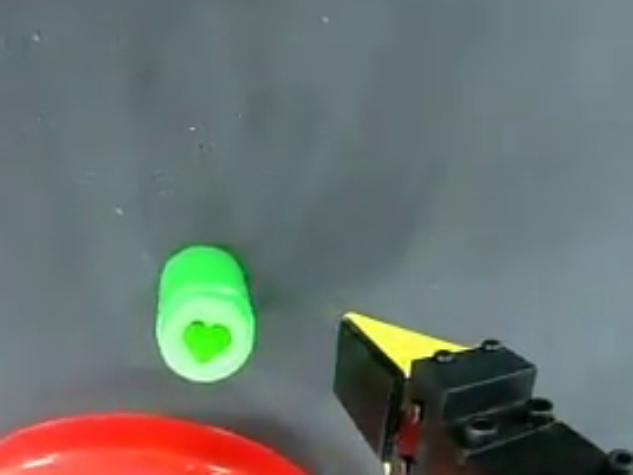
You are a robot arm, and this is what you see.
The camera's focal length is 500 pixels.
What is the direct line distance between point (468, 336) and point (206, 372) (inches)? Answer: Looks like 4.5 inches.
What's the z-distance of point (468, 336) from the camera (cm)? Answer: About 19.0 centimetres.
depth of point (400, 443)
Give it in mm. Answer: The camera is 84 millimetres from point (400, 443).
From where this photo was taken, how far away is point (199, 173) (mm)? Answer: It's about 158 millimetres away.
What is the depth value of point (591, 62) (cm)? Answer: It's roughly 19.1 centimetres from the lens.
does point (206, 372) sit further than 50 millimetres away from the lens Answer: Yes.
